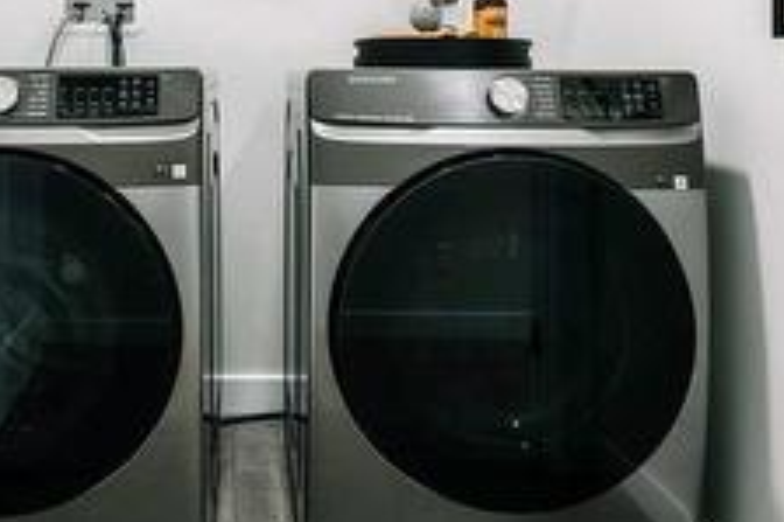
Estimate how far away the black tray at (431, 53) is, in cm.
173.3
